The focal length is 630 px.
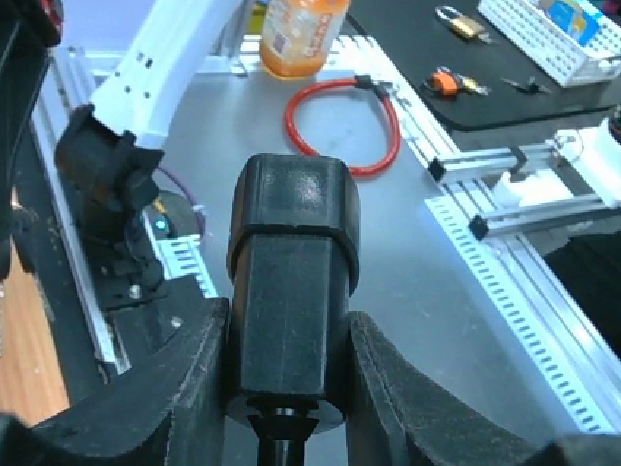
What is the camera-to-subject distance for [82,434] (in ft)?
0.23

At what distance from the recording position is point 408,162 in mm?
911

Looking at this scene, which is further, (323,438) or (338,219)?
(323,438)

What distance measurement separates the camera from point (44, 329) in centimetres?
57.1

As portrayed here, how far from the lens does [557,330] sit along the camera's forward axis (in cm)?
79.0

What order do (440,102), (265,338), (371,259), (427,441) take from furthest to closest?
(440,102) → (371,259) → (265,338) → (427,441)

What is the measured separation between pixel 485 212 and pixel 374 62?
35.5cm

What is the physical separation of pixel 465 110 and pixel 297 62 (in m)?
0.32

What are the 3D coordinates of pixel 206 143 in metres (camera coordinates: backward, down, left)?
(-0.802, -0.113, 0.133)

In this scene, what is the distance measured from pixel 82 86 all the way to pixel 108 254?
0.905 feet

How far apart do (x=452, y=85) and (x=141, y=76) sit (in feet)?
2.23

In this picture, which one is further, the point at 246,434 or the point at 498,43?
the point at 498,43

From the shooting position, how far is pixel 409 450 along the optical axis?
68 mm

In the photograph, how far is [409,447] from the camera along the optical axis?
6.9cm

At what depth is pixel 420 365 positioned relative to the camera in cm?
68.4

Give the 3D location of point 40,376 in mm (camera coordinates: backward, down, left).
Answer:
(-543, 125, 237)

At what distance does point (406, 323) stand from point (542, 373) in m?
0.17

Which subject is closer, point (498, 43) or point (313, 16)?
point (313, 16)

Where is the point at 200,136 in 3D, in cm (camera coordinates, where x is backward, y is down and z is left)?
(-80.6, -12.3, 14.1)

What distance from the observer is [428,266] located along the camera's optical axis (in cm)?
78.7

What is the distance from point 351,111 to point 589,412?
512mm

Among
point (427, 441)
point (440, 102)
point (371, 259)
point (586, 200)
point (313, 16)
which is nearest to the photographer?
point (427, 441)

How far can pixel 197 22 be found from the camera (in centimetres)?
52.3
